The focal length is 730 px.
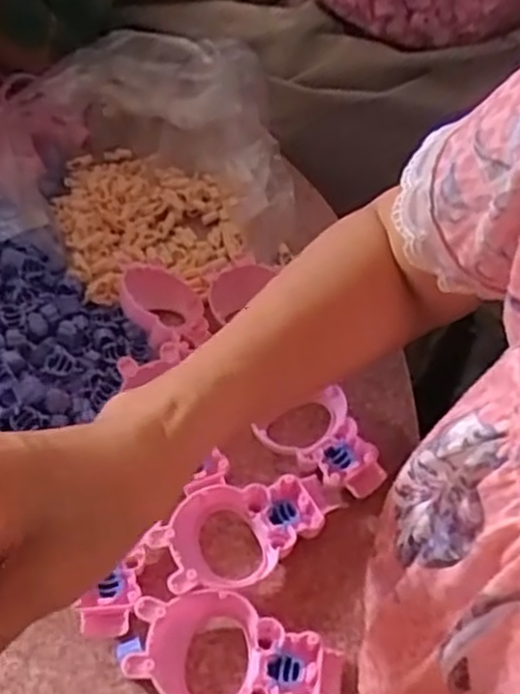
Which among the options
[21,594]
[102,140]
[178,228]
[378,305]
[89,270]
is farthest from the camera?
[102,140]

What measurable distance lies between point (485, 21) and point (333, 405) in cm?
47.6

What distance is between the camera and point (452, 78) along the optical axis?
0.740 meters

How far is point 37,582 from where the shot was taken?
231mm

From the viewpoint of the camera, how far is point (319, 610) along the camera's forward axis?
38.7 cm

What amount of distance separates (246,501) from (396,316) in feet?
0.437

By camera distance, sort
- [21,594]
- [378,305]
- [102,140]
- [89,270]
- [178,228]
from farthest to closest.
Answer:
[102,140]
[178,228]
[89,270]
[378,305]
[21,594]

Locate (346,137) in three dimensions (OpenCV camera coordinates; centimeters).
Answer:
(8.2, -20.2, 72.3)

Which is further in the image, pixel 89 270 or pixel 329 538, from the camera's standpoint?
pixel 89 270

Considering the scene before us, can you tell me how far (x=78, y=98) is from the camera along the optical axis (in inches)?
22.02

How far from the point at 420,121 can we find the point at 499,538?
0.568m

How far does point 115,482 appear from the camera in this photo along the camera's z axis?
0.252m

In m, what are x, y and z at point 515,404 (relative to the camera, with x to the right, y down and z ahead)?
(0.088, 0.020, 0.260)

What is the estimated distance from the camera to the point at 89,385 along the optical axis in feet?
1.525

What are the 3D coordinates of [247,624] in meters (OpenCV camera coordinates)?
(-0.007, 0.143, 0.367)

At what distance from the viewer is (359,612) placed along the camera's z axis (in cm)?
38.5

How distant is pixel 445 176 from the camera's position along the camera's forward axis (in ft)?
1.142

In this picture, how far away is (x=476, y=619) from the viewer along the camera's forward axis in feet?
0.881

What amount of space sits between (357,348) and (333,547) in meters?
0.115

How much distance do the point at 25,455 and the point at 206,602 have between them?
0.569 ft

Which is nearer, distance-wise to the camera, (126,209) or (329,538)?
(329,538)

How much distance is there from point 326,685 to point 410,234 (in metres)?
0.223

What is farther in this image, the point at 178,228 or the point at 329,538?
the point at 178,228
